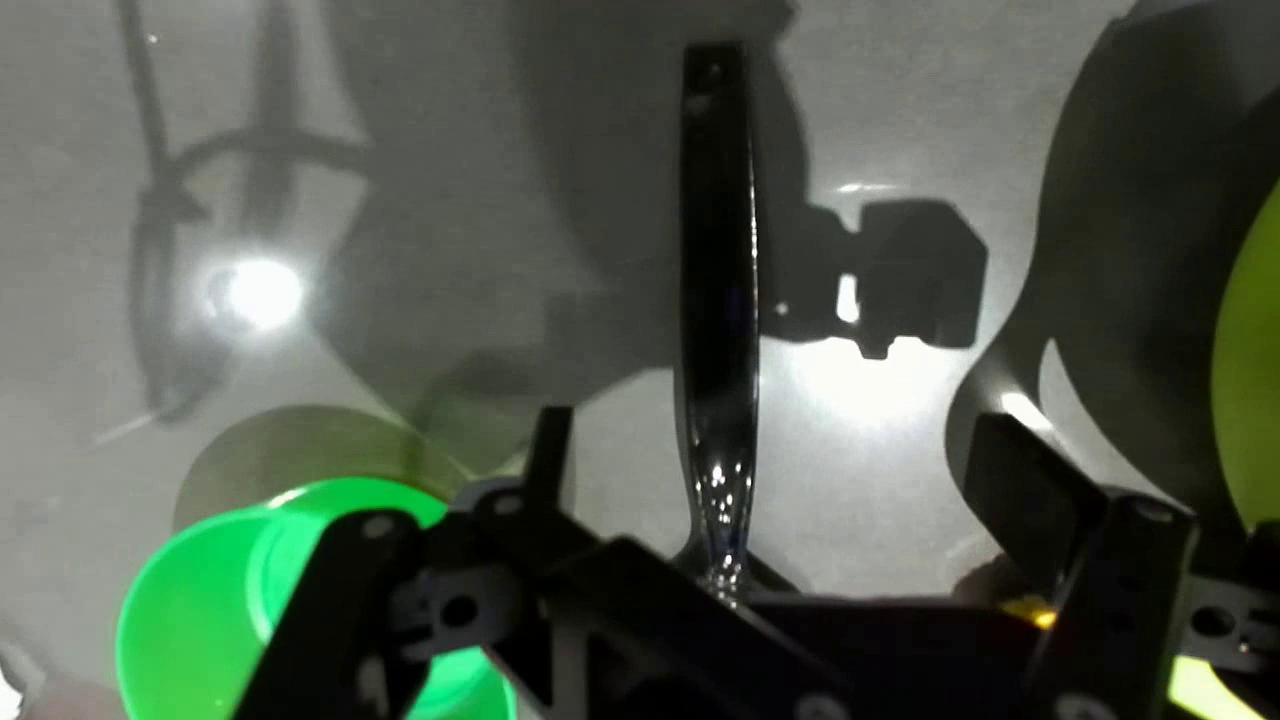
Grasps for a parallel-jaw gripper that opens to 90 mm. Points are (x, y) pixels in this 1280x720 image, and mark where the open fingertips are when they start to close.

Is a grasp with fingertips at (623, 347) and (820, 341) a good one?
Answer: Yes

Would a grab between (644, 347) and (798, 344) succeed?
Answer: Yes

